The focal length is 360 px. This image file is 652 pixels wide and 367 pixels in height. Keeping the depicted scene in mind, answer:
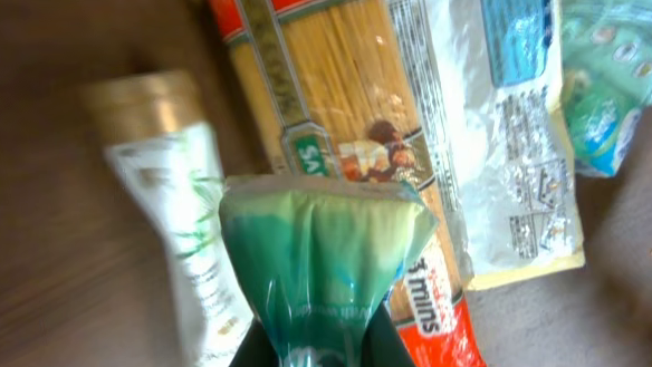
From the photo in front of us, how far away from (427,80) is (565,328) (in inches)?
9.81

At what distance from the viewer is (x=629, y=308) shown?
312 mm

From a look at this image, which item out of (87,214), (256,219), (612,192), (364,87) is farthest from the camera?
(612,192)

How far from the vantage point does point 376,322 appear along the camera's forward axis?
7.4cm

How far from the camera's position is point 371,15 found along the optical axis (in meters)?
0.18

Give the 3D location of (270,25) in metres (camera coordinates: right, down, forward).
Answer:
(-0.027, -0.078, 0.179)

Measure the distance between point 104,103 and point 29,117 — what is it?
6.8cm

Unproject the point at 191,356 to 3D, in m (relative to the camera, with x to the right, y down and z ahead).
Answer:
(-0.074, 0.095, 0.195)

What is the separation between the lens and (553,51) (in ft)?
0.65

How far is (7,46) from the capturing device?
0.19m

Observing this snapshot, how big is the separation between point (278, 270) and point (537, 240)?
0.21m

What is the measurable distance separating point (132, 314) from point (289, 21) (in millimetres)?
197

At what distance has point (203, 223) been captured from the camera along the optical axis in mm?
174

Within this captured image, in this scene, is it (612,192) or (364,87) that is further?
(612,192)

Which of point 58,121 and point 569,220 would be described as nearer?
point 58,121

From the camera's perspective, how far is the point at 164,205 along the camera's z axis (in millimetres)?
166

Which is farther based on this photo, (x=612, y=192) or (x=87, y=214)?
(x=612, y=192)

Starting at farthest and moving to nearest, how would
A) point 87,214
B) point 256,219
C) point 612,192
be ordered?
point 612,192, point 87,214, point 256,219

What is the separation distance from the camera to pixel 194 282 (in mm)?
176

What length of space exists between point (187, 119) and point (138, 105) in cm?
2.1

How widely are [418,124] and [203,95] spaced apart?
123 millimetres

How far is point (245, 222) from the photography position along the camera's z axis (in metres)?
0.07

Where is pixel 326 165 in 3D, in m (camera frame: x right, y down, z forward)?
(0.000, -0.009, 0.193)
